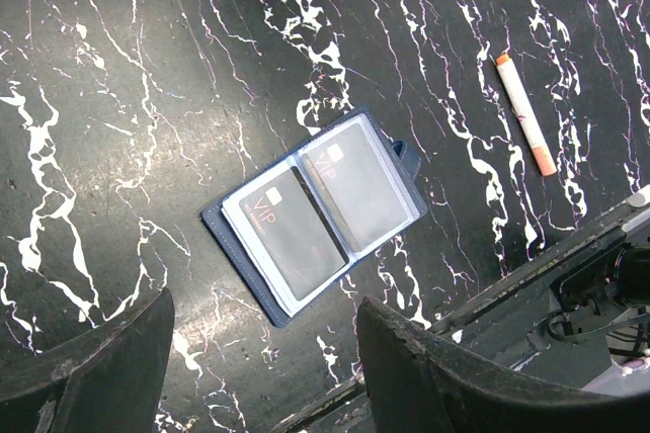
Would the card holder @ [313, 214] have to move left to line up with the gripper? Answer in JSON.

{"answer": true}

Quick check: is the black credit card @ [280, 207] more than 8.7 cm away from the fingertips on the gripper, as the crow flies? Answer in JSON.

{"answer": true}

